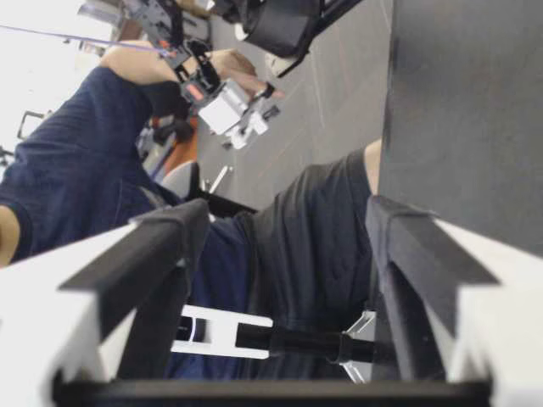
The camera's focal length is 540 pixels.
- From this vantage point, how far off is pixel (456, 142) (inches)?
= 18.2
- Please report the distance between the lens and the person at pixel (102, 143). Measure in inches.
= 29.2
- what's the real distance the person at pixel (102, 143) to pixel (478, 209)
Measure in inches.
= 20.3
